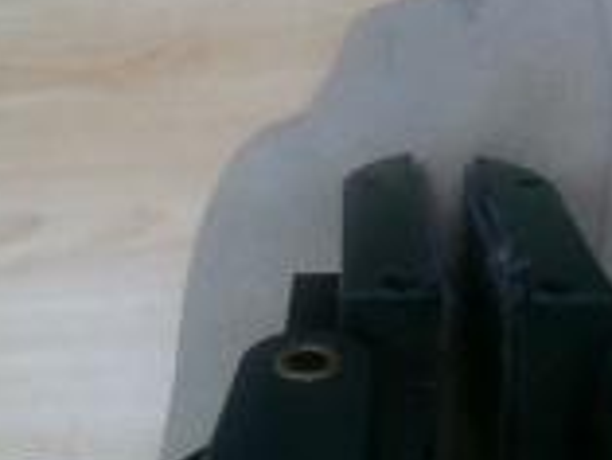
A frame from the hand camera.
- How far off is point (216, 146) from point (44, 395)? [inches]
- 3.3 in.
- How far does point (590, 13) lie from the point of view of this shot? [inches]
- 5.7 in.
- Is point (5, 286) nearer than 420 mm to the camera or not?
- Yes.
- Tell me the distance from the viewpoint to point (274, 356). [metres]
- 0.072 m.
